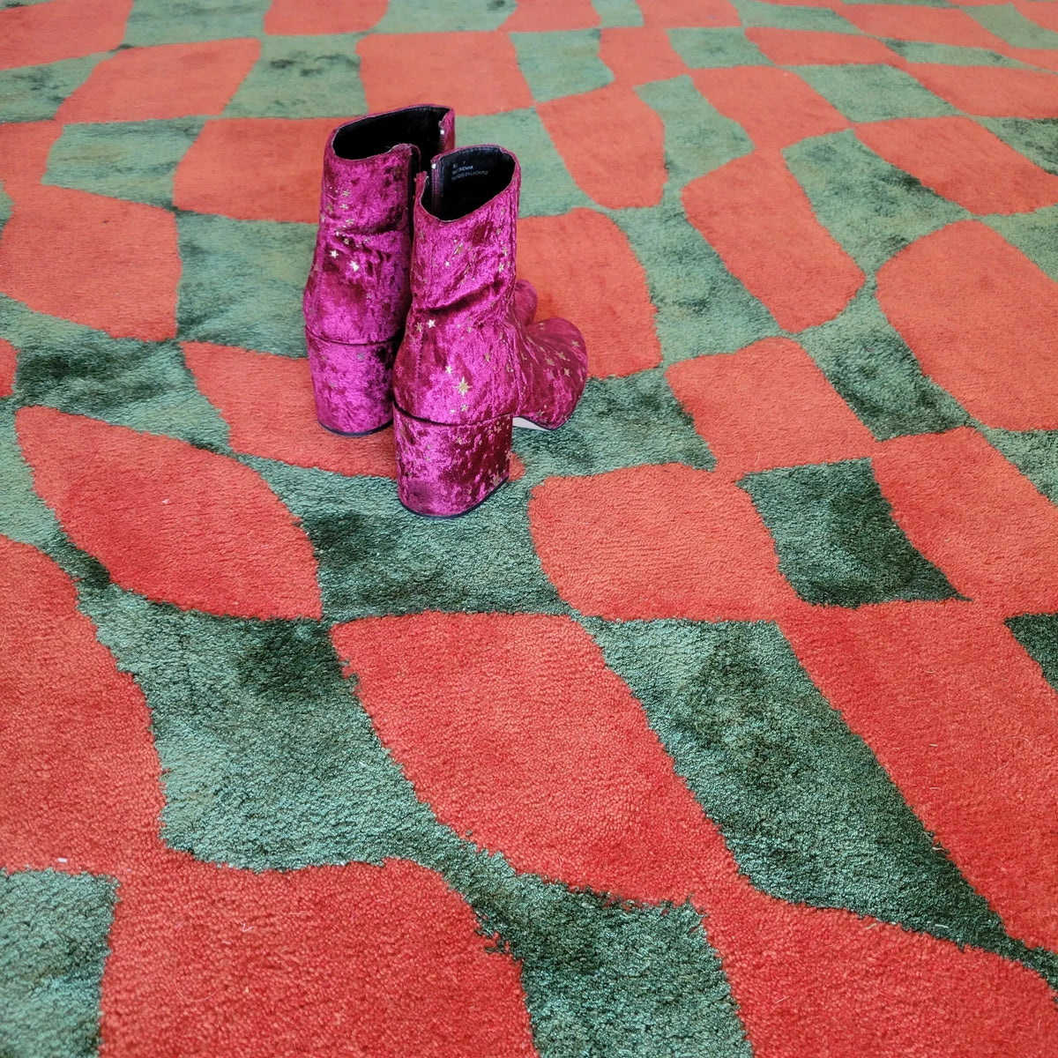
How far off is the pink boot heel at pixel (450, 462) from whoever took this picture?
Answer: 0.679 metres
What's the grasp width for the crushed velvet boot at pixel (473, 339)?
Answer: 0.093 metres
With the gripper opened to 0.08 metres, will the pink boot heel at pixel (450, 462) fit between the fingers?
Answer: yes
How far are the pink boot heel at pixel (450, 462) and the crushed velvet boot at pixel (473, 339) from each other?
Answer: 0.070 metres
